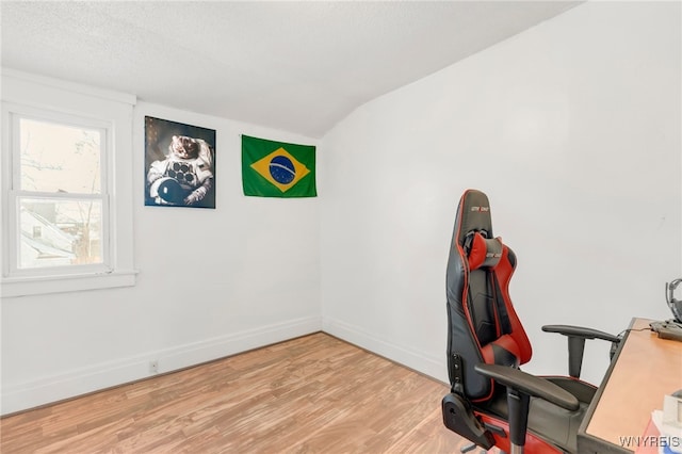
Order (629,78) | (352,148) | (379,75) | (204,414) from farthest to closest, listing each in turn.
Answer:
(352,148) → (379,75) → (204,414) → (629,78)

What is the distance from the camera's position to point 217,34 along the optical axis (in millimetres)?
1964

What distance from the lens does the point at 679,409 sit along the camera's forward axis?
0.72 m

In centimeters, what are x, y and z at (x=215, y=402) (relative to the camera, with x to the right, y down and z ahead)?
(-92, 128, 227)

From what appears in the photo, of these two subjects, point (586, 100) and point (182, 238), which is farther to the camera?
point (182, 238)

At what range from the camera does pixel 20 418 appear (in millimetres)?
2059

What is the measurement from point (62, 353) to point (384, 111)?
130 inches

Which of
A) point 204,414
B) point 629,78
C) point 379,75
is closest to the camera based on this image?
point 629,78

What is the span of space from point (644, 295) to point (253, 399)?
253 cm

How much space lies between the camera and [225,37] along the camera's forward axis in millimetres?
2002

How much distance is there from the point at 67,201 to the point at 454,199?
118 inches

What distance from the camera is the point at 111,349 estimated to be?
2467 millimetres

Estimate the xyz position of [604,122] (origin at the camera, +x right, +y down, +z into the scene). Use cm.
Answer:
(150, -60, 177)

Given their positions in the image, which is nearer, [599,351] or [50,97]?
[599,351]

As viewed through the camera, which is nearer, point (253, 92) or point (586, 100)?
point (586, 100)

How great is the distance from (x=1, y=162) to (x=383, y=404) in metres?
3.11

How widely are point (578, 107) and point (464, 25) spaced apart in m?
0.87

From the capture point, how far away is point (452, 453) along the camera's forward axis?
5.73 ft

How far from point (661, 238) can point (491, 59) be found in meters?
1.52

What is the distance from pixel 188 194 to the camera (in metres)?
2.83

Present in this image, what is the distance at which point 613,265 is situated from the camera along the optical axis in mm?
1751

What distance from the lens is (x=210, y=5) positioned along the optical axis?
173 cm

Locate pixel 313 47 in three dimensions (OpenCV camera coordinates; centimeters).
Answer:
(-19, -125, 216)
